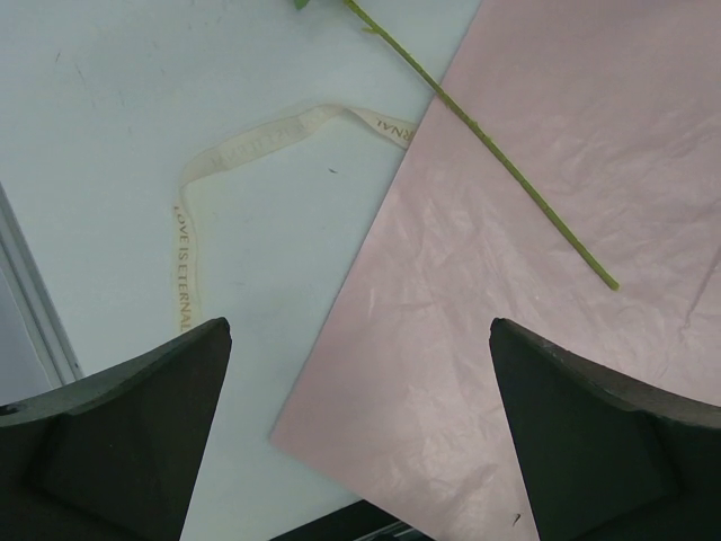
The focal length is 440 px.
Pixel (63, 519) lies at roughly 70 mm from the camera.
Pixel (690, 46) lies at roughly 357 mm from the camera.
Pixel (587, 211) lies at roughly 366 mm from the camera.
